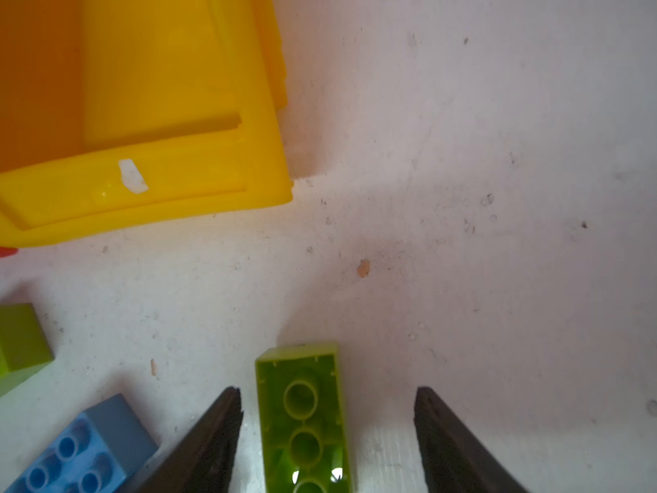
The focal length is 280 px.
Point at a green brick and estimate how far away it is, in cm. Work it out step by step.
Position in the image: (304, 419)
Edges: (260, 424), (343, 417)
Span in the image = sqrt((343 - 260)**2 + (424 - 417)**2) = 83 px
Actual span ~ 3.2 cm
Depth = focal length * actual span / span in the image = 280 * 3.2 / 83 = 10.8 cm
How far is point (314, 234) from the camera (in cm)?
13.3
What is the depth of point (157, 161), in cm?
10.2
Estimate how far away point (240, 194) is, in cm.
11.0
